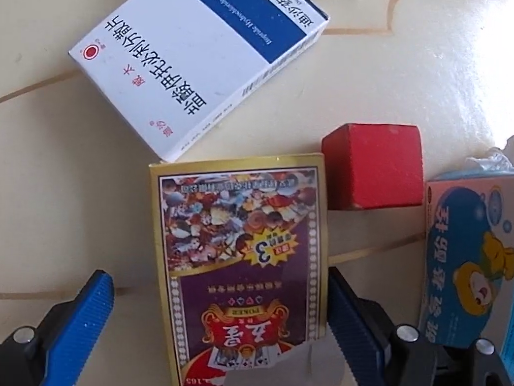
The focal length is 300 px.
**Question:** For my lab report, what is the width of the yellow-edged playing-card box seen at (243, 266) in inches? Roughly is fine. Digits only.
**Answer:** 2

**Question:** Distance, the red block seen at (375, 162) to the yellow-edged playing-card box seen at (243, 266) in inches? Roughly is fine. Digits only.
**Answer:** 2

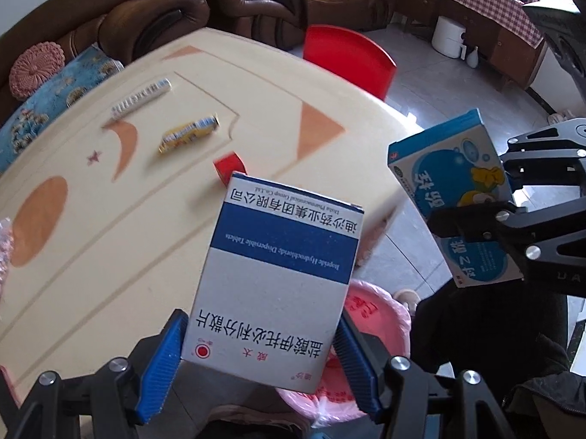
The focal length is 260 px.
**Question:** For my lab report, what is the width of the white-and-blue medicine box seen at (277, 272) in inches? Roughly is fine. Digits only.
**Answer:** 2

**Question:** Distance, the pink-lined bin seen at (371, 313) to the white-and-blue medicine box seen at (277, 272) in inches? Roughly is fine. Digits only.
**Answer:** 18

